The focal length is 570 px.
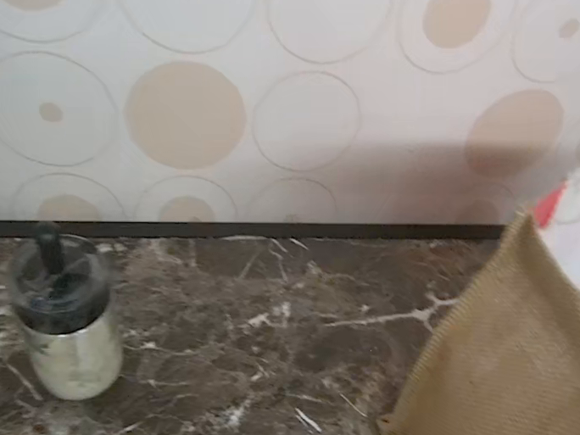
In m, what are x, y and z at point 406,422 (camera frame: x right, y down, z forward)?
(0.087, 0.144, 0.403)

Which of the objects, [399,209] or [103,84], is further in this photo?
[399,209]

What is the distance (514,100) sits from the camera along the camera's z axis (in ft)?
1.869

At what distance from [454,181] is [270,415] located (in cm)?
32.9

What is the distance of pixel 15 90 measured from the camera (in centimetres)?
49.4

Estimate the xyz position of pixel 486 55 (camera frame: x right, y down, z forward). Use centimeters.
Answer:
(18.2, -13.6, 53.3)

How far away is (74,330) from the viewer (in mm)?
382

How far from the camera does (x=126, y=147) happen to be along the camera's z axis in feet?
1.786

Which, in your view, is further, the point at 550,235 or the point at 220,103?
the point at 220,103

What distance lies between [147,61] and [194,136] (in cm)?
7.8

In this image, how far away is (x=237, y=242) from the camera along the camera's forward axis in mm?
571

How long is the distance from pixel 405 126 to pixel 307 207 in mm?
132

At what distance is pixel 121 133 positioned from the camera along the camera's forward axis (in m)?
0.535

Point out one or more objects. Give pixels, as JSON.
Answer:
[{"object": "glass shaker", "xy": [64, 316]}]

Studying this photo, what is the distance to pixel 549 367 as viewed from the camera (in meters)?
0.279

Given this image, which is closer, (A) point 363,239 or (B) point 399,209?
(A) point 363,239

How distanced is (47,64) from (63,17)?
0.041 meters

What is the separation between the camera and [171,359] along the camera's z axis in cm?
47.5
